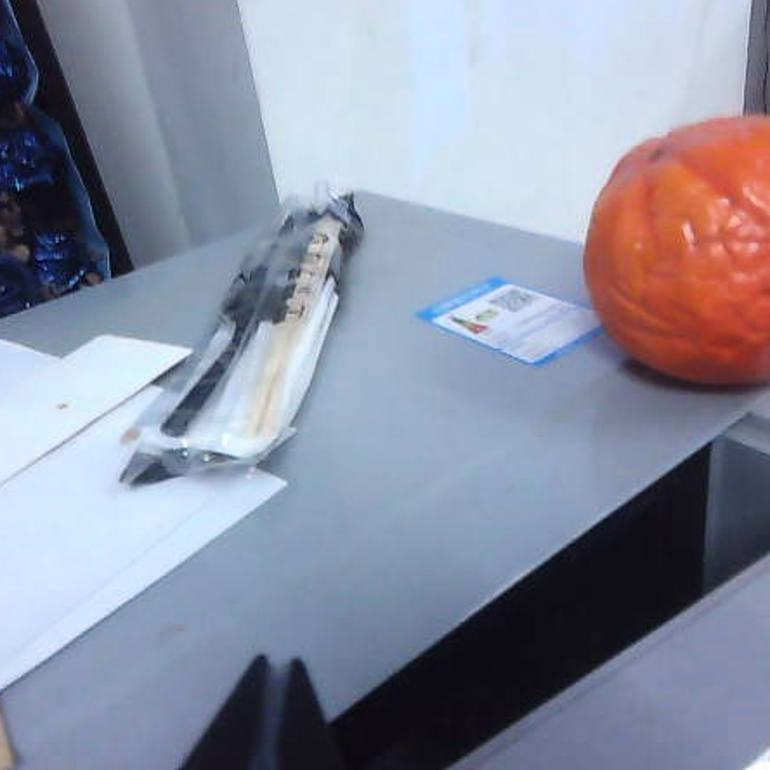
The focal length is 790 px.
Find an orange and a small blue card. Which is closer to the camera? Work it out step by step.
Orange: at (730, 250), depth: about 19.8 cm
Small blue card: at (508, 319), depth: about 29.4 cm
Compare the depths: 19.8 < 29.4
Closer to the camera: orange
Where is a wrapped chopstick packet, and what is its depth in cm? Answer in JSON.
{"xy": [252, 344], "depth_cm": 28.4}
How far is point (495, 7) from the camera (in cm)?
63.2
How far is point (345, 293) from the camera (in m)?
0.337
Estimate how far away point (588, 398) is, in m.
0.242
